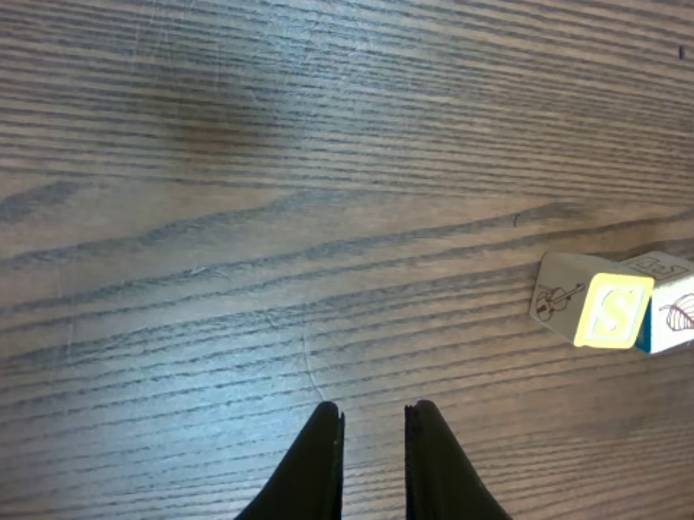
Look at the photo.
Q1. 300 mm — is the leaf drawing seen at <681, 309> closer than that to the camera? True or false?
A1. true

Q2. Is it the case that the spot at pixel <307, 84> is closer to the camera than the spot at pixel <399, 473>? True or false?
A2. true

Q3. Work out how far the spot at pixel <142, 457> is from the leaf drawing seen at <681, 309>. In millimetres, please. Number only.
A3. 219

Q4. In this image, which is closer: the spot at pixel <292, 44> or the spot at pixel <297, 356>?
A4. spot at pixel <292, 44>

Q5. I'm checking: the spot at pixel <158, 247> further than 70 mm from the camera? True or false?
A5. true

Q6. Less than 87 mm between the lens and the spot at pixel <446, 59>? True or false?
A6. false

